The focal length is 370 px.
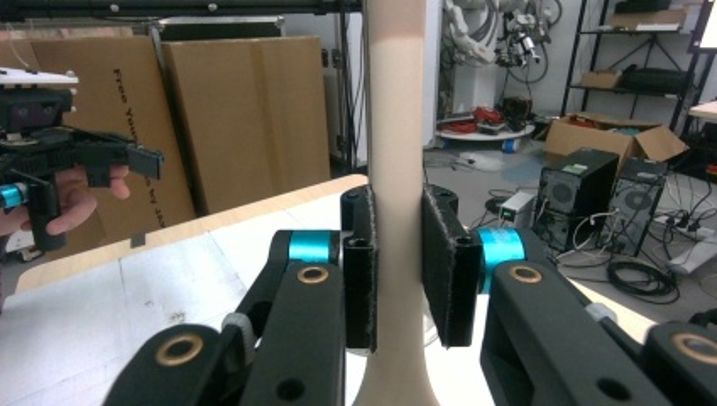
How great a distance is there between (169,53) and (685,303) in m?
2.22

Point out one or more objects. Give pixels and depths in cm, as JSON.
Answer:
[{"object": "handle", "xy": [394, 102], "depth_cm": 8.7}]

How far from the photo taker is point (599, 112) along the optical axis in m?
2.89

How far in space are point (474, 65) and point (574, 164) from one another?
5.084 feet

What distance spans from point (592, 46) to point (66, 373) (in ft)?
11.39

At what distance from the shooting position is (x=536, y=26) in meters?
2.72

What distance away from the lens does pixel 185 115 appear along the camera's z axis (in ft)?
5.42

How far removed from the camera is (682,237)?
1.64 meters

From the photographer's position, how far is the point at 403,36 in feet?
0.28

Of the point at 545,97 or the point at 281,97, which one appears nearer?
the point at 281,97

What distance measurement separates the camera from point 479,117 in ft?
9.56

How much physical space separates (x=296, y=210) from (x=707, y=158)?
275.9 cm

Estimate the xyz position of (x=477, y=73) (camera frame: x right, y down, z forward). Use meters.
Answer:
(0.939, -1.011, 2.878)

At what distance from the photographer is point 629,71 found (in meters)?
2.52

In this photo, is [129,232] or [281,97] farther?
[281,97]

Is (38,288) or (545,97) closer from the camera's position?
(38,288)

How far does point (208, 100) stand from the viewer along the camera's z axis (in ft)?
5.52

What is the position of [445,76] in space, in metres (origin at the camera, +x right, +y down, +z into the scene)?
(0.727, -1.041, 3.048)
